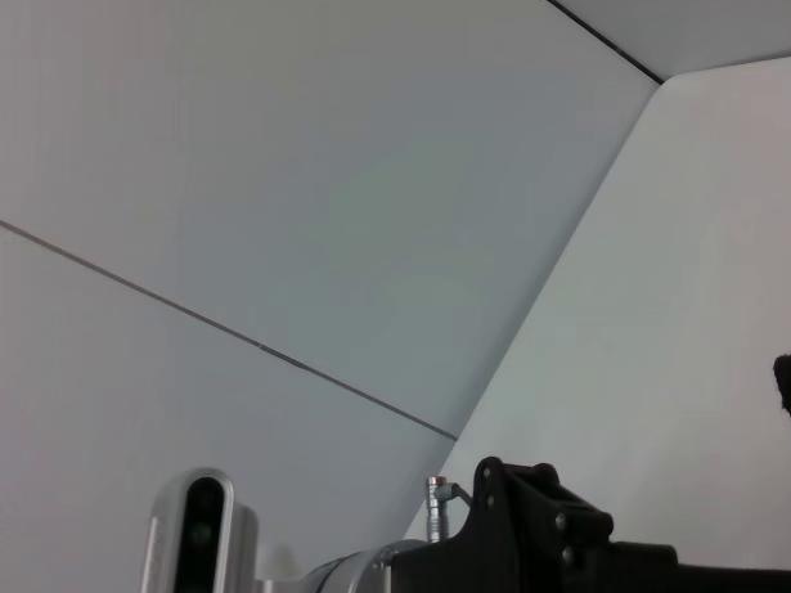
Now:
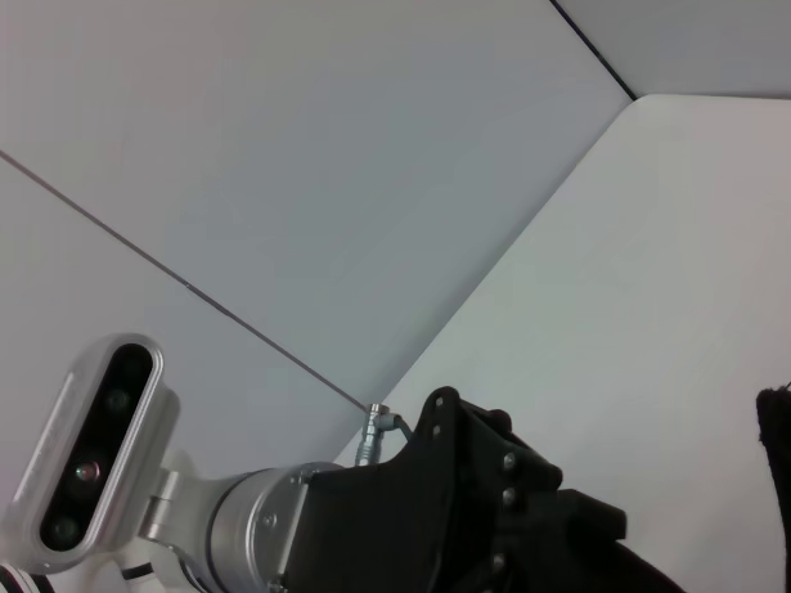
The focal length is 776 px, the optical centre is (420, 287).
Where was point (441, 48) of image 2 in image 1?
[458, 76]
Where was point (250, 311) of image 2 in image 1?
[322, 362]
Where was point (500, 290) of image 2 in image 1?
[560, 297]
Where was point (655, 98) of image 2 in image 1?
[680, 78]
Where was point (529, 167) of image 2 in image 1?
[567, 172]
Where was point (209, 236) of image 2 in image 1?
[271, 298]
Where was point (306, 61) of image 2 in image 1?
[331, 116]
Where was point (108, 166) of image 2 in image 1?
[169, 252]
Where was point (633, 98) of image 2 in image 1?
[660, 82]
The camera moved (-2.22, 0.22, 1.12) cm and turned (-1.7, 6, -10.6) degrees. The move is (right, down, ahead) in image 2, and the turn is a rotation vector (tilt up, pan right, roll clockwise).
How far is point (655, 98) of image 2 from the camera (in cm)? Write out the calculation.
In image 1: (680, 78)
Lens distortion: small
Corrected for the turn = (680, 78) rotated by (1.7, -6, 10.6) degrees = (629, 103)
Disparity in x = 629 − 655 = -26 px
Pixels from centre = 629 − 420 = 209 px
Depth = (focal length × move right − pixels from centre × move ahead) ÷ disparity = (776 × (-2.22) − 209 × 1.12) ÷ (-26) = (-1722.72 − 234.08) ÷ (-26) = -1956.8 ÷ (-26) = 75.3 cm
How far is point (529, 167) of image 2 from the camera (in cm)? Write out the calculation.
In image 1: (567, 172)
Lens distortion: small
Corrected for the turn = (567, 172) rotated by (1.7, -6, 10.6) degrees = (505, 172)
Disparity in x = 505 − 529 = -24 px
Pixels from centre = 505 − 420 = 85 px
Depth = (focal length × move right − pixels from centre × move ahead) ÷ disparity = (776 × (-2.22) − 85 × 1.12) ÷ (-24) = (-1722.72 − 95.2) ÷ (-24) = -1817.92 ÷ (-24) = 75.7 cm
